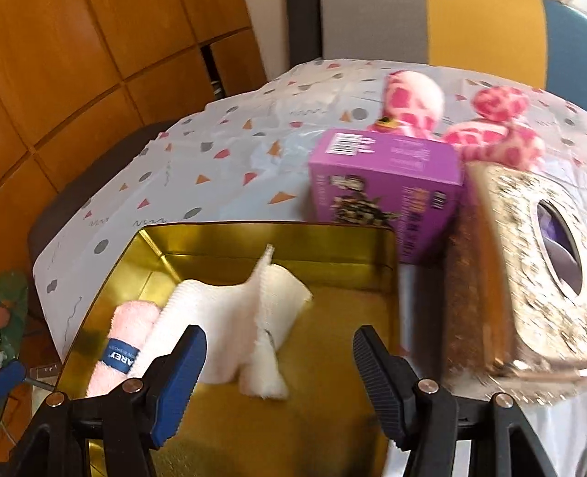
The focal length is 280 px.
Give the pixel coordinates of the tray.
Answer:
(258,247)

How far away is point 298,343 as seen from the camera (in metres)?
0.220

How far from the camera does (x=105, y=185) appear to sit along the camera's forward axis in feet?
1.759

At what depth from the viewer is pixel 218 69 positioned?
1.031 meters

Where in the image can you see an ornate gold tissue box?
(538, 281)

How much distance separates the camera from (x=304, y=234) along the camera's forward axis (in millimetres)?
246

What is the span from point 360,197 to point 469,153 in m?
0.125

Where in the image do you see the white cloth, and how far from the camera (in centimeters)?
(235, 314), 24.0 centimeters

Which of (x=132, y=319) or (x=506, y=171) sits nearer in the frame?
(x=506, y=171)

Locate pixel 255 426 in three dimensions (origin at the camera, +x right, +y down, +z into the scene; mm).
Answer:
(-27, 141, 178)

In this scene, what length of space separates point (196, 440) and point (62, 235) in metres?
0.513

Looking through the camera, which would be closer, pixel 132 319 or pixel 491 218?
pixel 491 218

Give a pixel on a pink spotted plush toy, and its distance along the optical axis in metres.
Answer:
[414, 102], 0.249 metres

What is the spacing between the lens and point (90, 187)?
56.1 cm

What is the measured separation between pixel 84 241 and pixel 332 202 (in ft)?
1.434

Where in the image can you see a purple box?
[387,190]

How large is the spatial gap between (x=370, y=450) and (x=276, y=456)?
6.8 centimetres

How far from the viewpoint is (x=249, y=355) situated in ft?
0.582

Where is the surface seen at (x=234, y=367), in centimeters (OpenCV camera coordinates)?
(-4.7, 10.3, 20.5)

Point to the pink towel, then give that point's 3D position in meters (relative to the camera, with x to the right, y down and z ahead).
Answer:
(124, 328), at (-0.150, 0.078, 0.209)

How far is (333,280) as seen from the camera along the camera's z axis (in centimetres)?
25.4

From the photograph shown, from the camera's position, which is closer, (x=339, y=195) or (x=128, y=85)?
(x=339, y=195)

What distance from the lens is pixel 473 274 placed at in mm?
150
